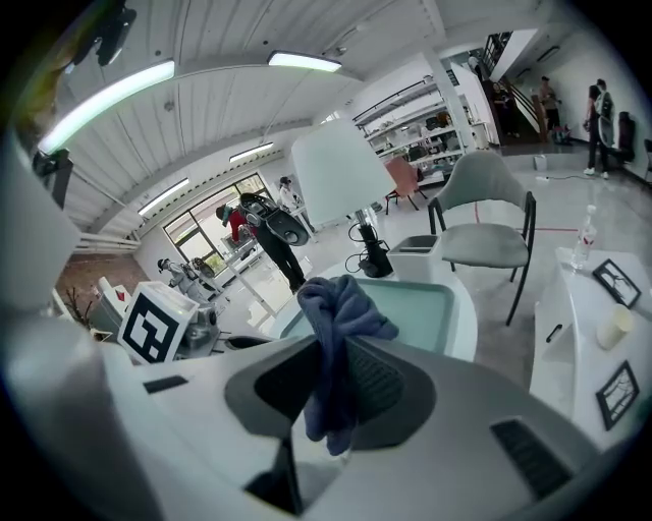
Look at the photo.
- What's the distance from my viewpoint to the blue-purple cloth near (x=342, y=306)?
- approximately 0.11 m
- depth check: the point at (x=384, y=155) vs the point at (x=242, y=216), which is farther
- the point at (x=384, y=155)
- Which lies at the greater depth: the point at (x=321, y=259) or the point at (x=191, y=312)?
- the point at (x=321, y=259)
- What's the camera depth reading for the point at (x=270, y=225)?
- approximately 1.42 m
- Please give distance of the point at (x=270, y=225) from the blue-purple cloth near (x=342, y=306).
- approximately 1.47 m
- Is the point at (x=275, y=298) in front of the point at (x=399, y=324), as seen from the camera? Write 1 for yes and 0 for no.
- 0
